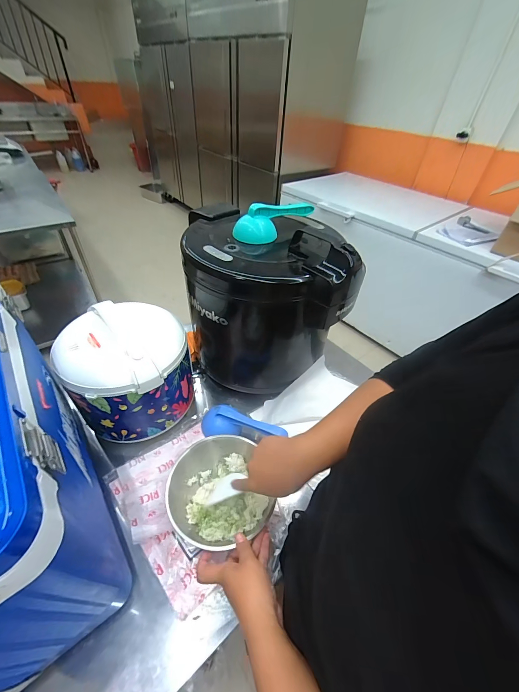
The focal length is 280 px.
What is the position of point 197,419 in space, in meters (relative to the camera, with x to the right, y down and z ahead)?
(-0.152, 0.179, 0.692)

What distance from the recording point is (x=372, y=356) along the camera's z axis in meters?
2.006

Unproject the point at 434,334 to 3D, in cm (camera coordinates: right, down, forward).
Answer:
(117.2, -8.0, 190.2)

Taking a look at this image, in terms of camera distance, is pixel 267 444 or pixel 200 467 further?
pixel 200 467

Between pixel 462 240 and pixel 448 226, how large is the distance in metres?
0.184

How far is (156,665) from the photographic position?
40.5cm

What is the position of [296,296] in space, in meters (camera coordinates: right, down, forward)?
(0.070, -0.093, 0.533)

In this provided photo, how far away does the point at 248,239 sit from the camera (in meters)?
0.619

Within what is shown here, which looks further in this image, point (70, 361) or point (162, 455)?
point (162, 455)

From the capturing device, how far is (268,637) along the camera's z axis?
1.070 ft

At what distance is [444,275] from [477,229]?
1.066 ft

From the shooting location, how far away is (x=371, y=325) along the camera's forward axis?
80.83 inches

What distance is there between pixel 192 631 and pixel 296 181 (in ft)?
8.300

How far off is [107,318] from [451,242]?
5.922ft

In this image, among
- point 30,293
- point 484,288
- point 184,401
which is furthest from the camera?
point 30,293

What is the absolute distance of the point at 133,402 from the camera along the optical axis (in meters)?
0.526

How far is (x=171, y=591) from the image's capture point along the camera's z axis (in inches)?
18.11

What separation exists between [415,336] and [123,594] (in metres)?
2.067

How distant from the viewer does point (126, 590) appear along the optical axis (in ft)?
1.496

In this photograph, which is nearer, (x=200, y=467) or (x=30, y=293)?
(x=200, y=467)

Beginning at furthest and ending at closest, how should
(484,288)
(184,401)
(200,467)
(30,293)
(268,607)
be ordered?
(30,293)
(484,288)
(184,401)
(200,467)
(268,607)

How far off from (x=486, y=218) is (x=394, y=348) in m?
0.947

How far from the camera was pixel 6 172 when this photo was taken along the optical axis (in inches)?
77.07
